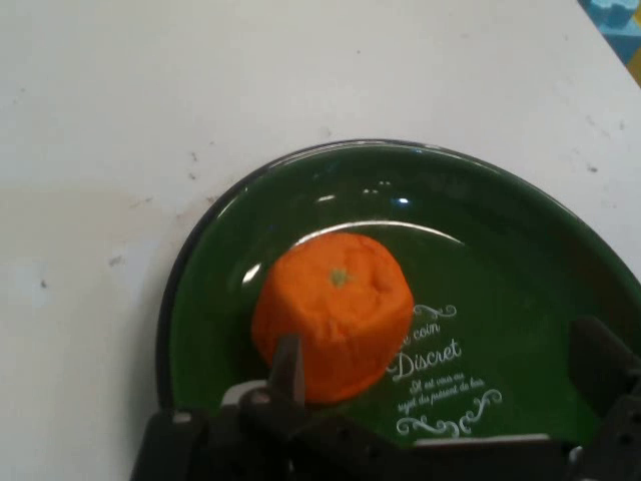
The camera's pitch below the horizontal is 52 deg.
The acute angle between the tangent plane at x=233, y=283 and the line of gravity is 52 deg.
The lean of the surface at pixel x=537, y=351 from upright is 87 deg.
